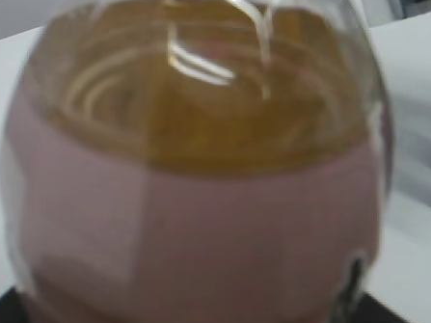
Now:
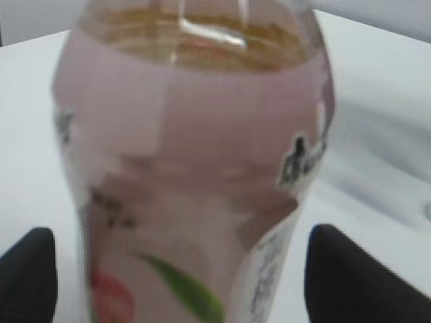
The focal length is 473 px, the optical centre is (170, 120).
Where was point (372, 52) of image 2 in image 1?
[395, 29]
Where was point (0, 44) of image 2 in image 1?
out of view
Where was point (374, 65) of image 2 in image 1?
[398, 44]
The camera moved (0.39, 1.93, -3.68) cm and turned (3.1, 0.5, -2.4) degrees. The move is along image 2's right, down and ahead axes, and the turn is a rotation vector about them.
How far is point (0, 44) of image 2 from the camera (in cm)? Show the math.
In image 1: out of view, so can't triangulate
Depth by eye ≈ 54.9 cm
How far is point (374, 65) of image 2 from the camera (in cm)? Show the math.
In image 1: (398, 44)
Lens distortion: small
Corrected for the turn = (398, 44) rotated by (-3.1, -0.5, 2.4) degrees = (394, 80)
Shift in x = 394 - 374 = 20 px
Pixels from centre = 394 - 170 = 224 px
Depth = (focal length · move right - pixels from centre · move ahead) / shift = (473 · 0.39 - 224 · (-3.68)) / 20 = (184.47 - (-824.32)) / 20 = 1008.79 / 20 = 50.4 cm
